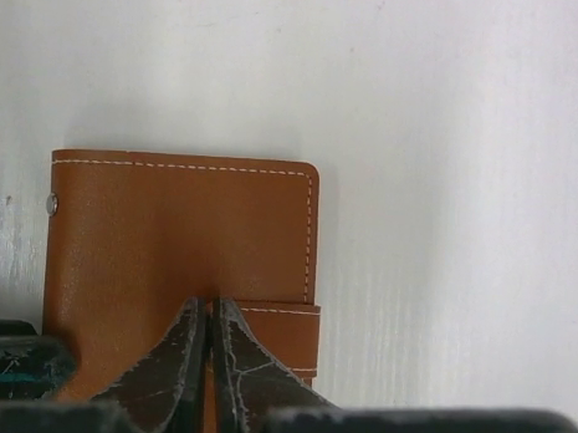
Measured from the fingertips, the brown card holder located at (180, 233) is 2.3 cm away.
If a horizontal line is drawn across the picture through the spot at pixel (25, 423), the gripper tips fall above it.
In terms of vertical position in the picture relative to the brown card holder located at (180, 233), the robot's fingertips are further down.
